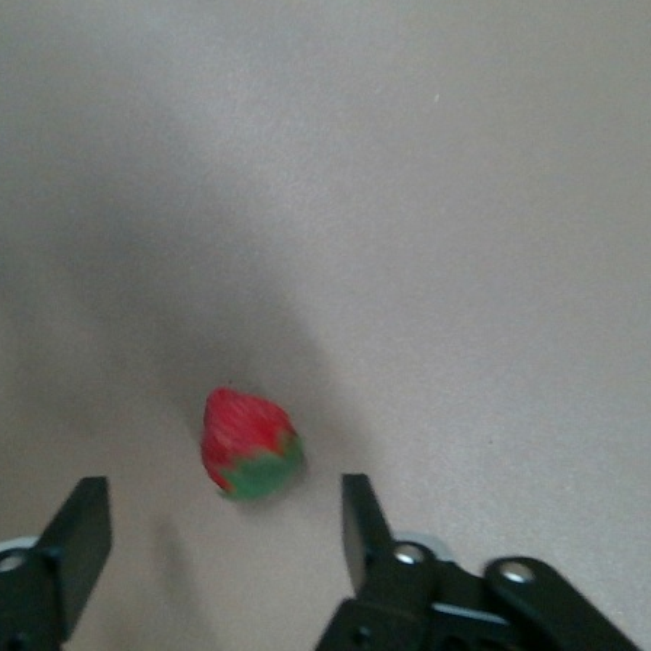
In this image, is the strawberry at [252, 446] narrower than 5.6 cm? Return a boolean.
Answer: True
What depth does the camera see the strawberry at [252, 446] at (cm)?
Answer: 16.8 cm.
